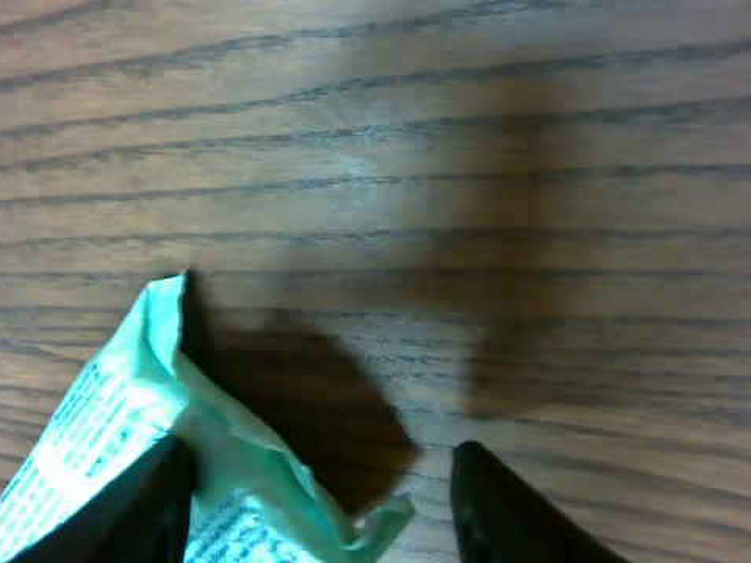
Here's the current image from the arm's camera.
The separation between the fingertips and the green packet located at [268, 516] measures 1.5 centimetres.
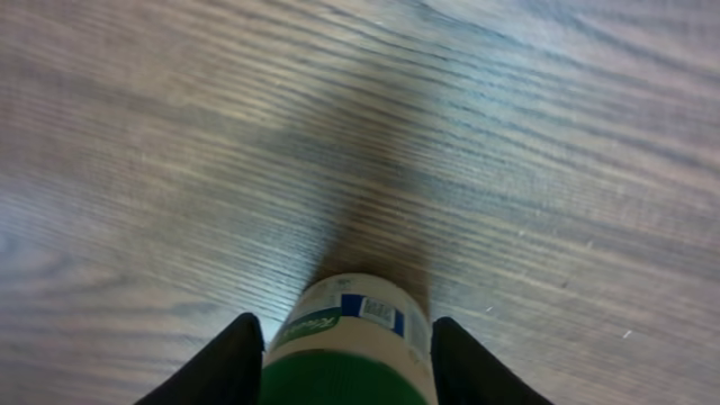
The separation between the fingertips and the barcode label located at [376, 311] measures 3.4 centimetres.
